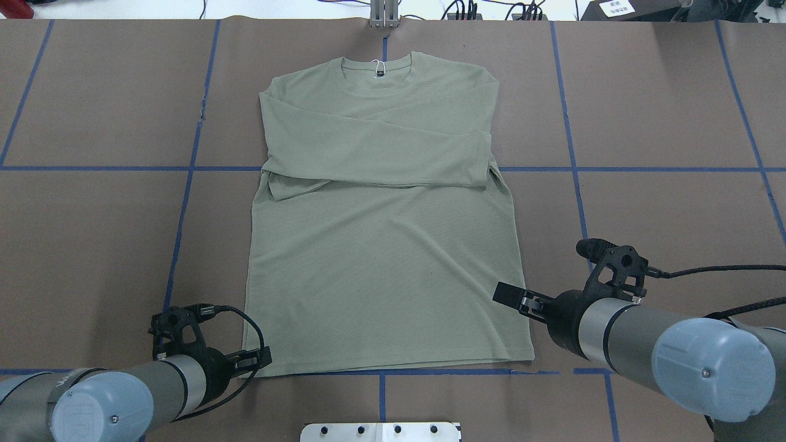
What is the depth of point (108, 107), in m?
0.940
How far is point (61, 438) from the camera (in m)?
0.408
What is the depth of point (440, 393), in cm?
74.5
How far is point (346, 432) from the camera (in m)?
0.708
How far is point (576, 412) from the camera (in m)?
0.737
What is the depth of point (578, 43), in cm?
102.2
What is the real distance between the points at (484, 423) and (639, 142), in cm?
66.9
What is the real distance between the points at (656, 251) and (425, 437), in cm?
56.4
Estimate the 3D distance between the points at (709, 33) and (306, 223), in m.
1.052
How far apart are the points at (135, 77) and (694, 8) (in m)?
1.419
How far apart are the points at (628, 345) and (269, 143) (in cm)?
75.3
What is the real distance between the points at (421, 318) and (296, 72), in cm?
61.3
